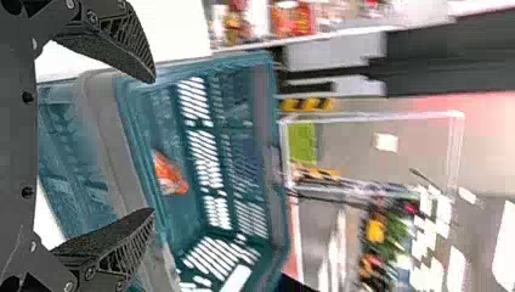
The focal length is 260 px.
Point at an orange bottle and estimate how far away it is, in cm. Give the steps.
Location: (169, 175)
Edges: (156, 151), (178, 194)
Size in the image = sqrt((178 - 156)^2 + (194 - 151)^2) = 48 px
Actual size: about 10.5 cm
Depth = focal length * actual size / size in the image = 260 * 10.5 / 48 = 56.9 cm
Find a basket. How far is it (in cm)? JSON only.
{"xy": [267, 151], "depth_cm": 52.3}
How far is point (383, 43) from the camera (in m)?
1.24
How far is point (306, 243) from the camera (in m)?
4.00
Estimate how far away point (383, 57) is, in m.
1.20
